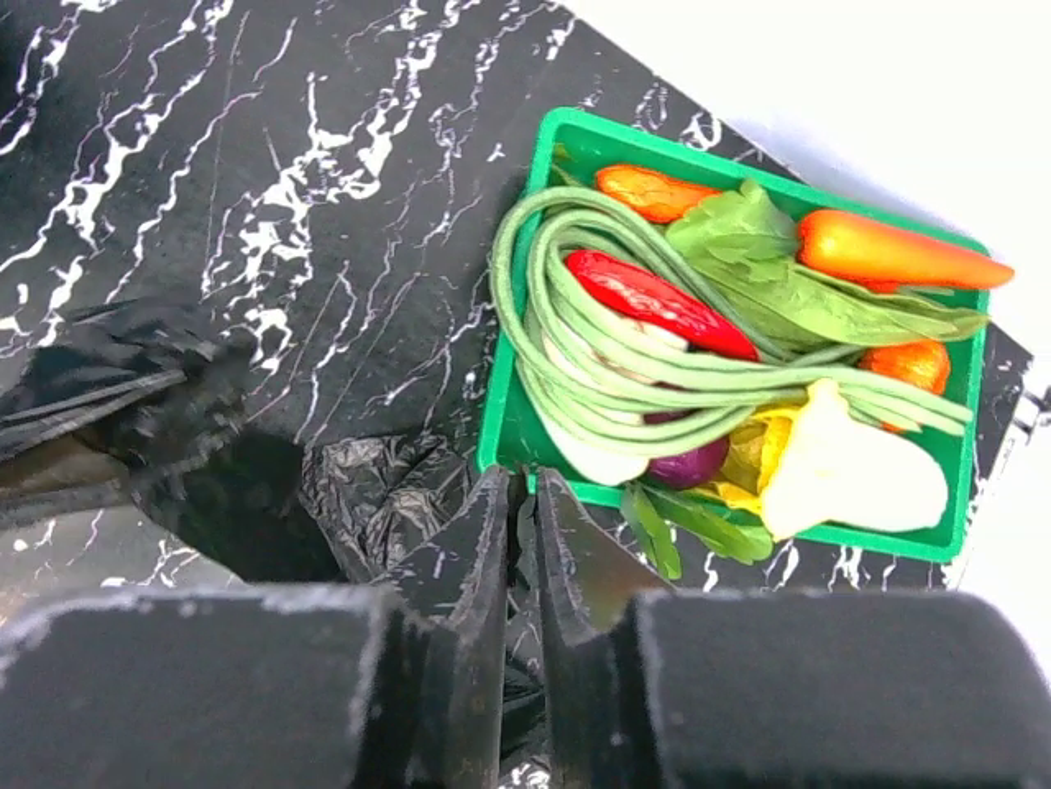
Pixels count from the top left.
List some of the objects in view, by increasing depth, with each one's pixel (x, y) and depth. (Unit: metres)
1. green long bean: [605, 383], 0.382 m
2. white radish: [605, 467], 0.400 m
3. green leafy vegetable: [748, 544], 0.405 m
4. red chili pepper: [636, 293], 0.412 m
5. purple eggplant: [692, 469], 0.429 m
6. black plastic bag: [375, 500], 0.430 m
7. orange vegetable: [656, 196], 0.436 m
8. green leafy vegetable: [839, 313], 0.442 m
9. orange vegetable: [851, 247], 0.444 m
10. green leafy vegetable: [743, 226], 0.447 m
11. green plastic tray: [513, 434], 0.453 m
12. orange vegetable: [922, 364], 0.462 m

